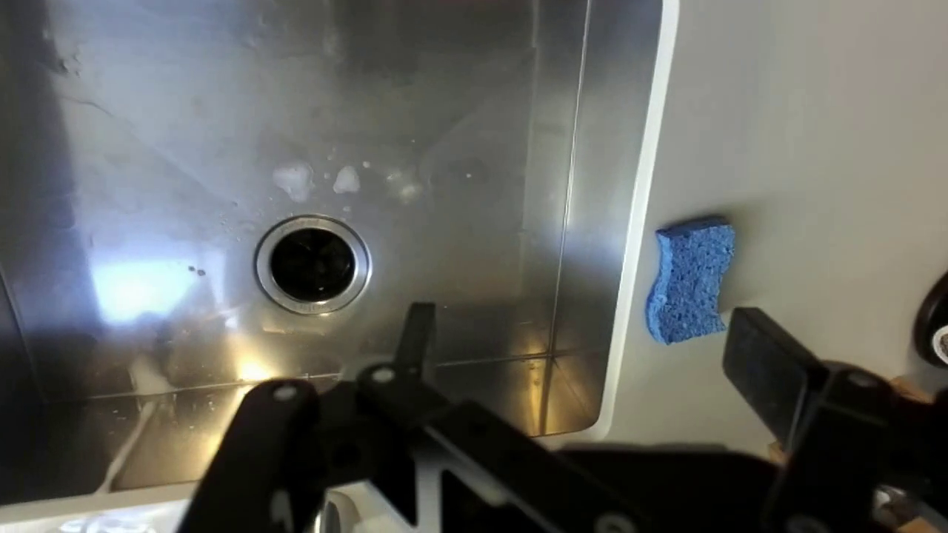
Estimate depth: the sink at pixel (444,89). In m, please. About 0.539 m.
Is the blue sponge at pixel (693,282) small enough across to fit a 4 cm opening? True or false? false
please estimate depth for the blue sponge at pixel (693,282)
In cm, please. Estimated at 45.1 cm.
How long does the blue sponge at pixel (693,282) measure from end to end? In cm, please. Around 10.8 cm, longest side.
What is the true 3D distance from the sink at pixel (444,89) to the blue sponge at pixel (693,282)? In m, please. Roughly 0.298 m in a straight line.
